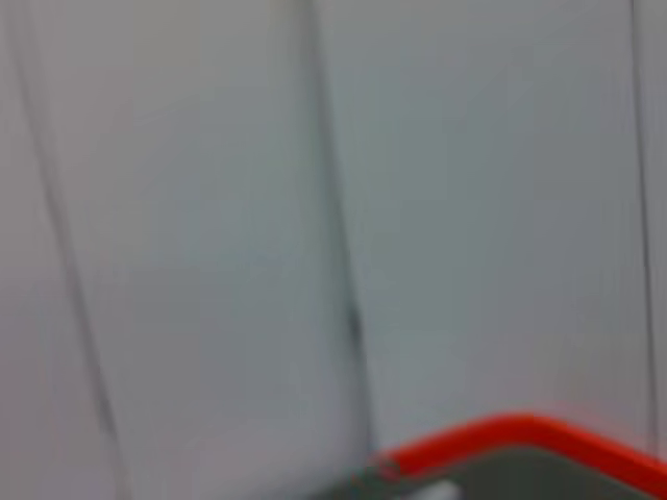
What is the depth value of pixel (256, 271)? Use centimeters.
That's 51.7 centimeters.
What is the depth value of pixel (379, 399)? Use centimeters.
That's 56.6 centimeters.
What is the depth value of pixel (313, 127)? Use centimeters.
That's 49.7 centimeters.
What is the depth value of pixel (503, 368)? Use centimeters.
That's 54.4 centimeters.
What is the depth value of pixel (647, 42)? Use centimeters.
That's 45.4 centimeters.
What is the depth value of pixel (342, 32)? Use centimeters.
That's 47.8 centimeters.
